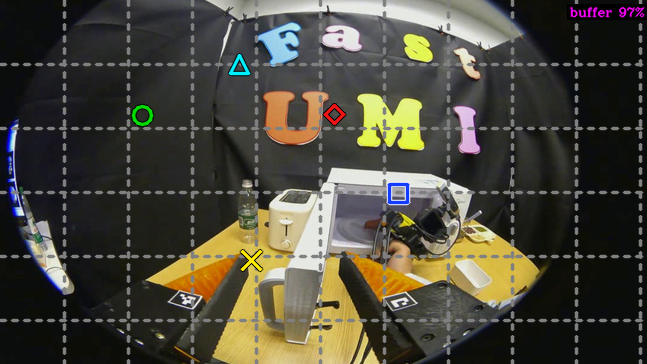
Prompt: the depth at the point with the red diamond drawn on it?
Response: 83.5 centimetres

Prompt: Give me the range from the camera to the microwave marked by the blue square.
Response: 41.8 centimetres

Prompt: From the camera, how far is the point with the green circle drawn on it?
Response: 40.8 centimetres

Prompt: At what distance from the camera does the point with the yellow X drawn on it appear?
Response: 43.5 centimetres

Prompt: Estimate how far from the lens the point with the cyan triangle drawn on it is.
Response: 72.2 centimetres

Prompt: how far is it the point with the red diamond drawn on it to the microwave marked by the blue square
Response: 57.8 centimetres

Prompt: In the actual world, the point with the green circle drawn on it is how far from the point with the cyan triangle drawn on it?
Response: 56.6 centimetres

